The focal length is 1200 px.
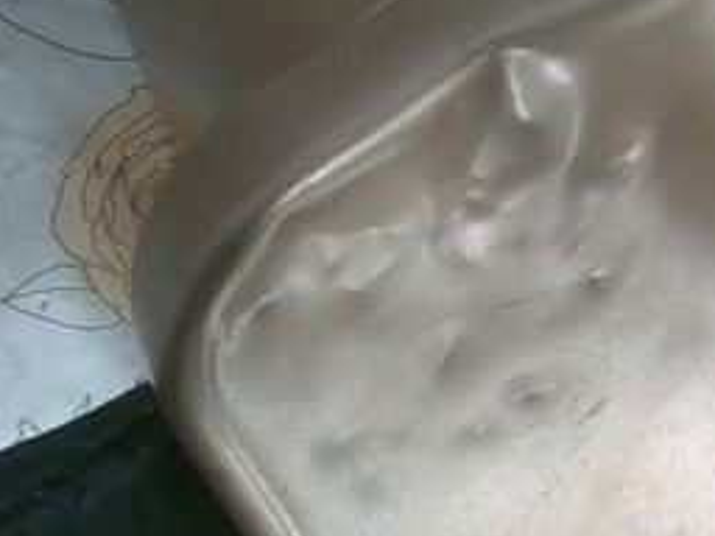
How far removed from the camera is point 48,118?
161 mm

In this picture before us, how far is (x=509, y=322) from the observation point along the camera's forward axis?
118mm

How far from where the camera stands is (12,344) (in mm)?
178

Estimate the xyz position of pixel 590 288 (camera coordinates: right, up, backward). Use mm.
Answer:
(24, -2, -119)

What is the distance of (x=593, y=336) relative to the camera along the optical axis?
4.84 inches

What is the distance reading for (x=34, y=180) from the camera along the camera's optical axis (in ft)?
0.542

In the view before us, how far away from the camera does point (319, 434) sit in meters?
0.117

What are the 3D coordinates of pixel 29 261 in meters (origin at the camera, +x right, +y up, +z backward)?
(-0.041, 0.001, -0.172)

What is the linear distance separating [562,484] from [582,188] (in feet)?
0.125

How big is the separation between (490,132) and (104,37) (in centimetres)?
6.8

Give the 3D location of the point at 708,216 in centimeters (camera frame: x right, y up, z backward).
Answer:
(3.6, 0.5, -12.0)

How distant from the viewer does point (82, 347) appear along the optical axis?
182mm

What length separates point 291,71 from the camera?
0.109 m

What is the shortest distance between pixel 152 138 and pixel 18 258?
0.075ft

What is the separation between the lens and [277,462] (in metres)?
0.117

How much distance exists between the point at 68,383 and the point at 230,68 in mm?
78

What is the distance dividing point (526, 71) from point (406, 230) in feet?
0.058
